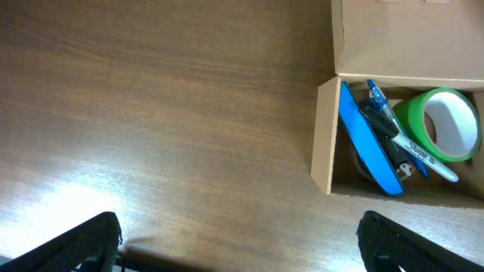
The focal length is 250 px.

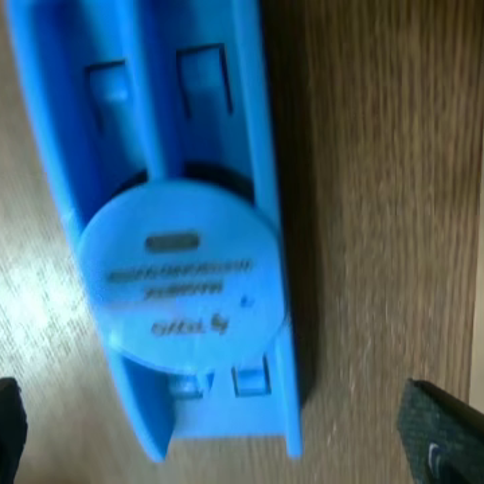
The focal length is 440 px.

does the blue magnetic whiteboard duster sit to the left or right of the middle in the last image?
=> Left
